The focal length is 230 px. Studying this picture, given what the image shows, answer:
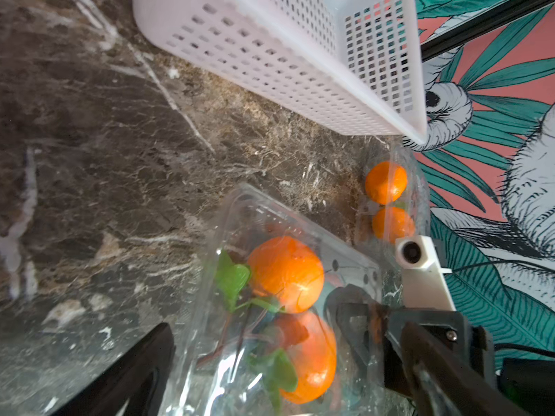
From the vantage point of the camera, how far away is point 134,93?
15.8 centimetres

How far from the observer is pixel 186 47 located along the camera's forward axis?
0.16 metres

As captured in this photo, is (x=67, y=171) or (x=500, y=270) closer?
(x=67, y=171)

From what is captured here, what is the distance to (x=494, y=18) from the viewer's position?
0.46 metres

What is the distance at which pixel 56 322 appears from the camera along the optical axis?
0.12 meters

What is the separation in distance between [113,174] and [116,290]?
66 millimetres

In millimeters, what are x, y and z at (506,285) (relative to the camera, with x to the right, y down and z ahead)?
(495, 155, 491)

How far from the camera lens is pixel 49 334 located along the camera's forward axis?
0.405ft

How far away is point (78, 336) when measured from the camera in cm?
13.1

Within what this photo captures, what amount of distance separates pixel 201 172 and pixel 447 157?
1.996 ft

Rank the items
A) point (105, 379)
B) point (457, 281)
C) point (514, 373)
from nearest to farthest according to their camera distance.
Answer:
point (105, 379) → point (514, 373) → point (457, 281)

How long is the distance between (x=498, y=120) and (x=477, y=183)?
132mm

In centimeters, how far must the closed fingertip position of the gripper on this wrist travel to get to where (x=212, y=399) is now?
12.6

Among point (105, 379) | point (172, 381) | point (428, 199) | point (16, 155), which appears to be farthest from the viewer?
point (428, 199)

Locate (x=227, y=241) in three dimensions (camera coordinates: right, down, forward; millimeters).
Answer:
(-42, 26, 198)

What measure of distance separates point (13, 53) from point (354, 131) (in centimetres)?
29.8

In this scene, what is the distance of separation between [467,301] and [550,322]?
0.13 metres

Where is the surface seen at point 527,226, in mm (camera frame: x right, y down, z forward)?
(514, 35, 464)

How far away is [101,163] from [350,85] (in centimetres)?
16.5

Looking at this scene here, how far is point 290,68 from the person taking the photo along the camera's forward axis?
16.1 cm

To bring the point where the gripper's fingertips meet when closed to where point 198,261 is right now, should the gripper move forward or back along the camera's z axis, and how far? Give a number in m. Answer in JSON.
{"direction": "forward", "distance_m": 0.084}

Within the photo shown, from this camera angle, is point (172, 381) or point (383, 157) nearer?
point (172, 381)

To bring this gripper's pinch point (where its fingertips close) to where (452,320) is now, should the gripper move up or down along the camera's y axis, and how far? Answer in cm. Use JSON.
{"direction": "down", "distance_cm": 3.2}

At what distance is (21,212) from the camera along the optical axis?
120 millimetres

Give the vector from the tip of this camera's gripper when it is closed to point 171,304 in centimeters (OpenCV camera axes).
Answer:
(-7.6, 1.4, 6.8)

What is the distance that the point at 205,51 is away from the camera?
15.9cm

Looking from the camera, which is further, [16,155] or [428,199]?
[428,199]
